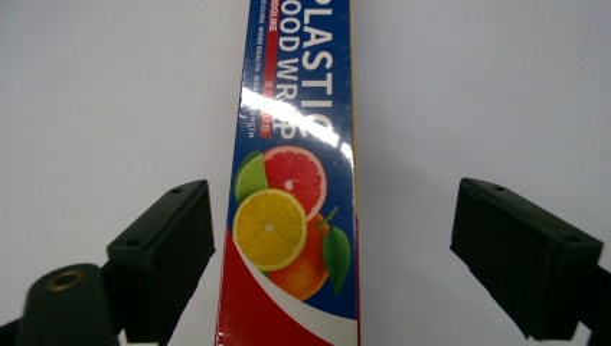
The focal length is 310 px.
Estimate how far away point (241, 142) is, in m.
0.133
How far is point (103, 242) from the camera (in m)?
0.174
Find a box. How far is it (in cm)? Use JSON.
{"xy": [288, 283], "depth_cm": 11.4}
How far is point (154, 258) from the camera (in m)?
0.064
